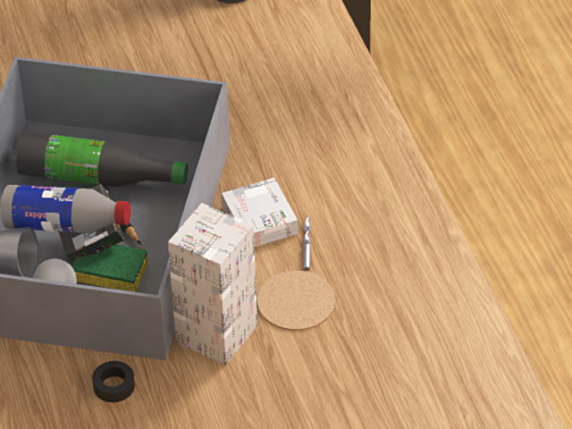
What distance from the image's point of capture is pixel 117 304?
9.616 feet

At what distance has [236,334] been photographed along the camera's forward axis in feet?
9.768

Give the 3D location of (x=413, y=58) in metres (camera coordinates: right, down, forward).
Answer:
(0.258, -0.316, 4.712)

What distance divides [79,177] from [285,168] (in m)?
0.287

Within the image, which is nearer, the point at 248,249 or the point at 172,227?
the point at 248,249

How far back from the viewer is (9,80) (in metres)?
3.188

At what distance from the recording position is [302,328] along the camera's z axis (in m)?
3.022

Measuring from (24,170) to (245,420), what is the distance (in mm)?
518

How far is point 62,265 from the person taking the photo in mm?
3033

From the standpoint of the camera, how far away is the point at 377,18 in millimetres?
4798

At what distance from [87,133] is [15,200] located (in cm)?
28.6

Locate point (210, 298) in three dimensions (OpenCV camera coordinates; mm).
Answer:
(-94, 104, 2905)

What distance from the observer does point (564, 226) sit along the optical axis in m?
4.384

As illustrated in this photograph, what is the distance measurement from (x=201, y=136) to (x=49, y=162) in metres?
0.222

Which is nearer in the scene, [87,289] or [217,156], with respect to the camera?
[87,289]

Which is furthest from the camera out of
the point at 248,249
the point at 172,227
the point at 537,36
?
the point at 537,36

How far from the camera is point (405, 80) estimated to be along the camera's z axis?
4.667 meters
